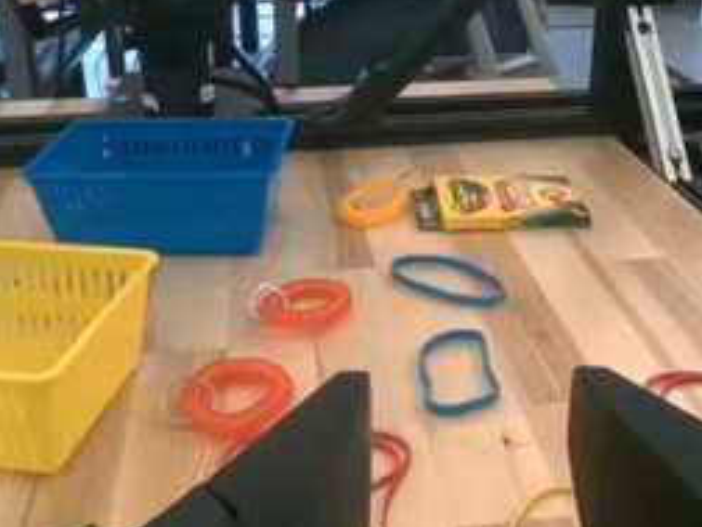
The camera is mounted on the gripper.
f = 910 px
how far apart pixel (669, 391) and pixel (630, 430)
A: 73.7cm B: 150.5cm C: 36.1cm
C
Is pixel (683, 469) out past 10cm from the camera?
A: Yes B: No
B
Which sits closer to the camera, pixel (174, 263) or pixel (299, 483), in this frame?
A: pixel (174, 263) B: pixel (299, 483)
B
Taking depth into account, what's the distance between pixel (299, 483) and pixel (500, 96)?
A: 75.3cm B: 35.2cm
A
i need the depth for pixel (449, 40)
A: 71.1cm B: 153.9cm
A
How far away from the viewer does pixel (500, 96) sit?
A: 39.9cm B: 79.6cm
B
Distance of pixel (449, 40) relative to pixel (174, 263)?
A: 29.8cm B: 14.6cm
A
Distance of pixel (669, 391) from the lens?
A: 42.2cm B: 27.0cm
A
